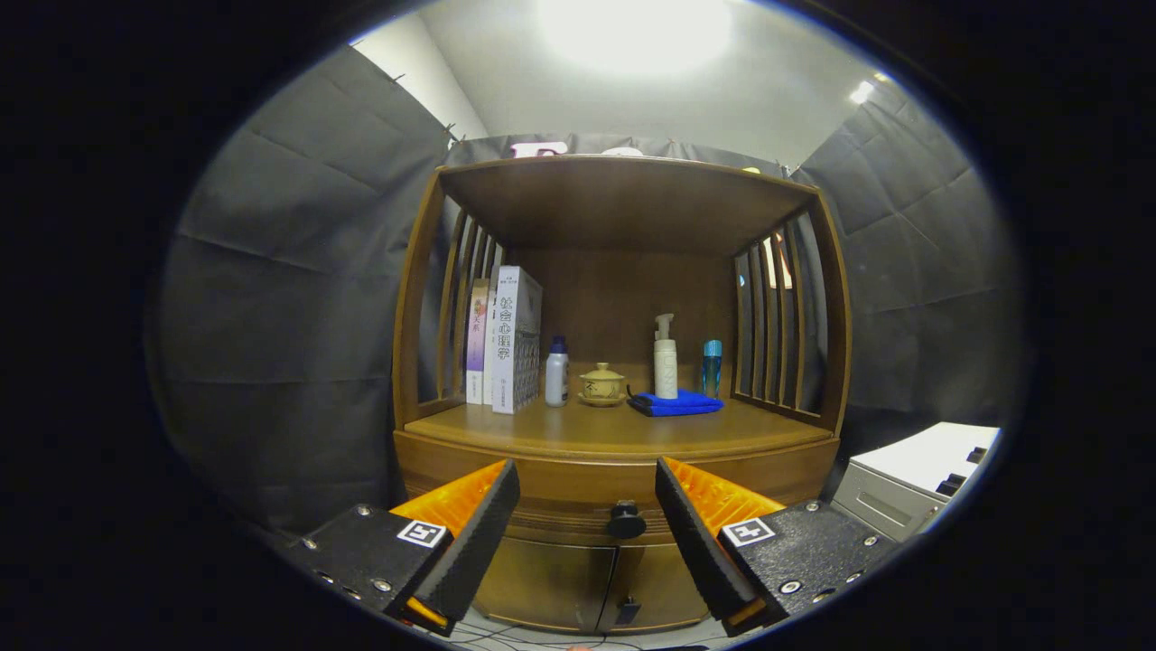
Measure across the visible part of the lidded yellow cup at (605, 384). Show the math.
Physical size ≈ 8.1 cm
Edge pixels: (582, 384), (627, 384)
Size in pixels = 627 − 582 = 45 px
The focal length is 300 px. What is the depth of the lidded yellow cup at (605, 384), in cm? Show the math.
Distance = focal length × physical size ÷ size in pixels = 300 × 8.1 ÷ 45 = 54.0 cm
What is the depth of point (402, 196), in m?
0.860
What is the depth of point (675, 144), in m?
1.096
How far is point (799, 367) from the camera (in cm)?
36.2
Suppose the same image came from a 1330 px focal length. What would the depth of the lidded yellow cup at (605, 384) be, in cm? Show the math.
Distance = focal length × physical size ÷ size in pixels = 1330 × 8.1 ÷ 45 = 239.4 cm
